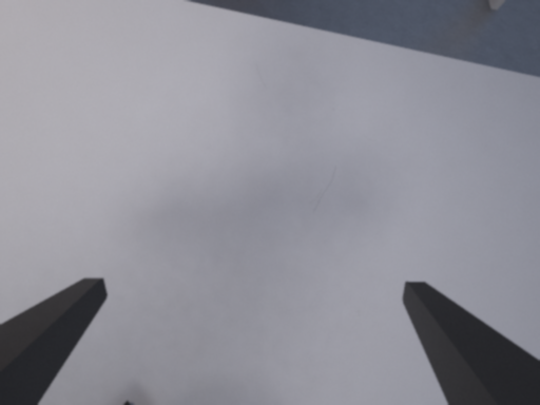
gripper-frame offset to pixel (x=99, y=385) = left: 9 cm, down: 9 cm, forward: 3 cm
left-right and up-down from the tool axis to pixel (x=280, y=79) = right: 1 cm, up: 7 cm
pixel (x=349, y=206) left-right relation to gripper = right
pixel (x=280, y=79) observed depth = 28 cm
